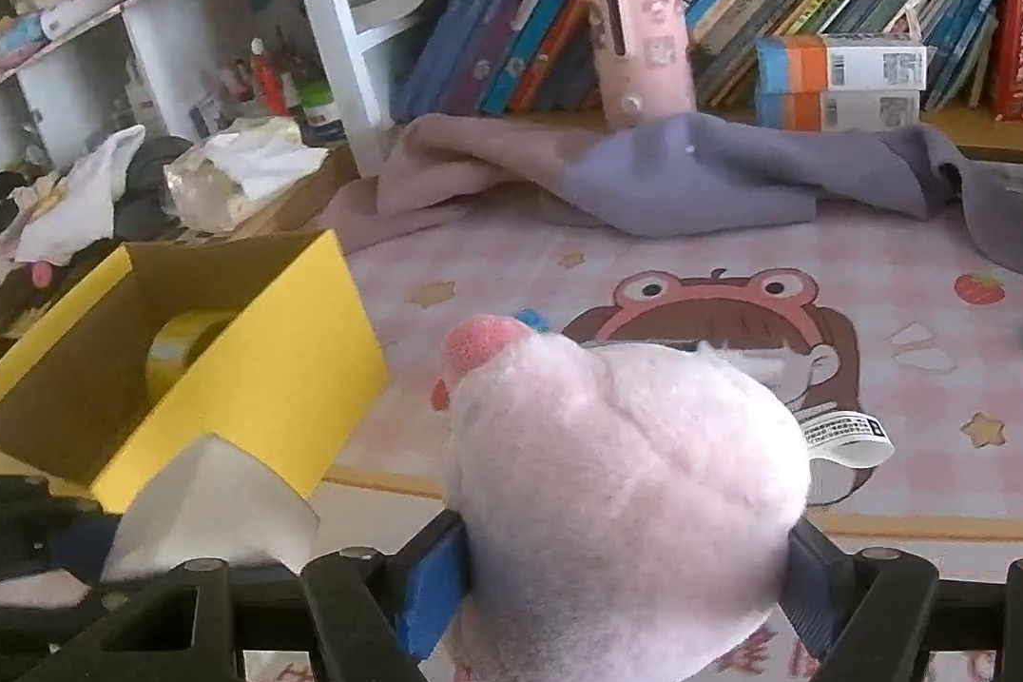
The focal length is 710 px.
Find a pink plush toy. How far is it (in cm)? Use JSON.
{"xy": [622, 509], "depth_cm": 10.9}
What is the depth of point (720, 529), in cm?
11.1
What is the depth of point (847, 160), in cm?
51.0
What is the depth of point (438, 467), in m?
0.390
